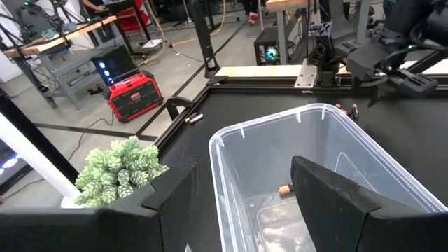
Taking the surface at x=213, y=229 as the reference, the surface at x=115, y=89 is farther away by 193 cm.
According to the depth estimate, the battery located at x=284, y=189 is 40 cm from the camera.
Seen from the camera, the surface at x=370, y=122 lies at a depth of 51 cm.
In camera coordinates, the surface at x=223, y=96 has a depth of 75 cm.
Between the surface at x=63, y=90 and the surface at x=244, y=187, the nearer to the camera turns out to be the surface at x=244, y=187.
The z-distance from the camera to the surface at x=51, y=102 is 316 cm.
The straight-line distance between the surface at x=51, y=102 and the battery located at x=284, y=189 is 380 cm.
